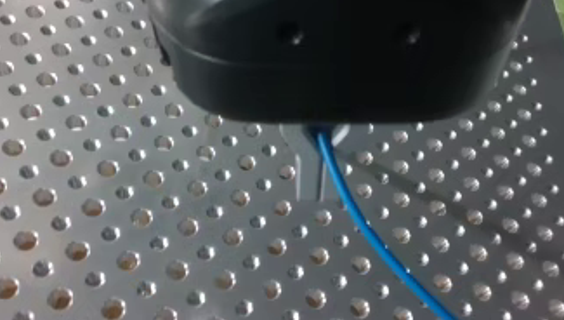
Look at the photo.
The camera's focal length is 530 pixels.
Is the point at (524,192) farther from the camera than the point at (118,240), or is it the other way around? Answer: The point at (524,192).
Please report the distance between the lens and the point at (419,317). Answer: 23.5 cm.
The point at (408,173) is how far from the camera? Answer: 27.6 cm.
What distance is the point at (219,214) from the camera at? Answer: 23.8 cm.
Compare the depth of the point at (528,79) and the point at (377,293); which is closer to the camera? Answer: The point at (377,293).
